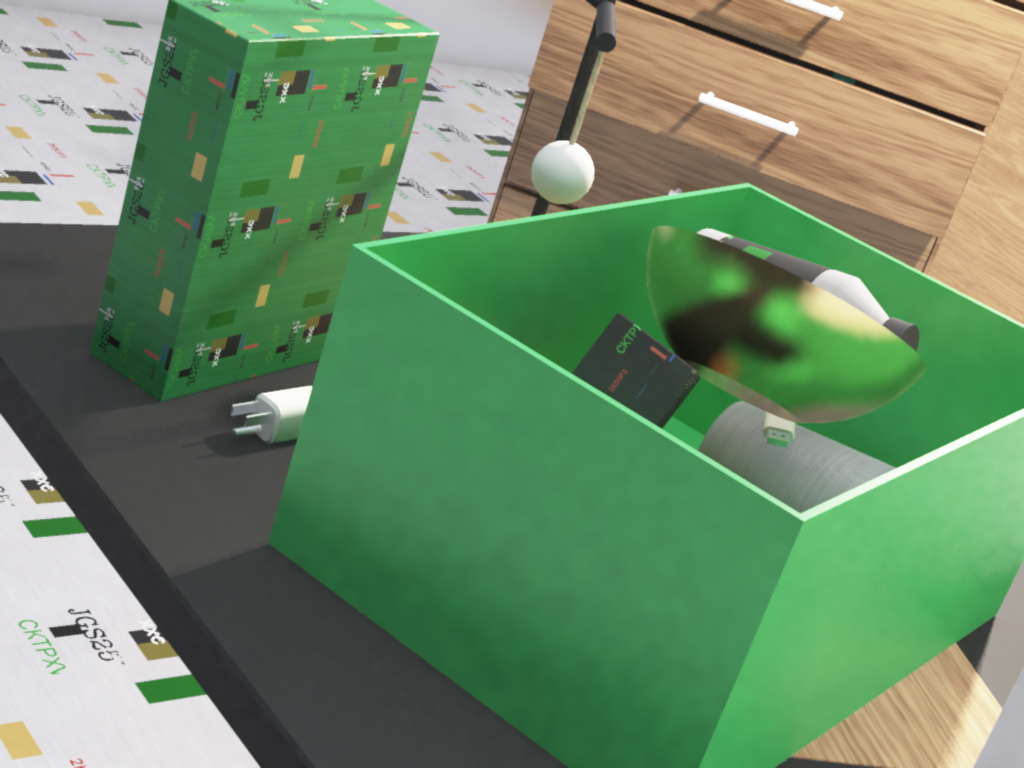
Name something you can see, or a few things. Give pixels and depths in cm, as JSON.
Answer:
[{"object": "charger", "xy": [274, 415], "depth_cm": 100.3}, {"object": "USB stick", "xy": [778, 430], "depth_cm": 103.1}]

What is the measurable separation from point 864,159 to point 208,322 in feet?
4.897

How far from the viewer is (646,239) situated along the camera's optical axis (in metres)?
1.069

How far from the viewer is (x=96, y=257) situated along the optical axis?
1.169 meters

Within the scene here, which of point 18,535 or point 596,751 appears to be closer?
point 596,751

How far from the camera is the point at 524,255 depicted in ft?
3.180

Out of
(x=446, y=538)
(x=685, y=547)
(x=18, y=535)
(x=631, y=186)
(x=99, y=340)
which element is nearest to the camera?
(x=685, y=547)

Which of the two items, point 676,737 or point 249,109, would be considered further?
point 249,109

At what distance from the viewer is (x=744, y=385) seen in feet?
3.128

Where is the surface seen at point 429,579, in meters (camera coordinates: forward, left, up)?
(0.856, 0.039, -0.093)

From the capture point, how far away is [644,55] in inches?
93.14

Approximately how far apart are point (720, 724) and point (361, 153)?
0.441 m

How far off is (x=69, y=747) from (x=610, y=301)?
2.865 feet

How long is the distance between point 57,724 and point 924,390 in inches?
38.56

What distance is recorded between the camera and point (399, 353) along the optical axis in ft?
2.769

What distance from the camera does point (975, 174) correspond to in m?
3.782

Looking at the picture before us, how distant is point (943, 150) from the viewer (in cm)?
231.8

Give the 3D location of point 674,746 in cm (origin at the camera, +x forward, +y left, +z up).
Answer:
(78.6, -7.1, -15.9)
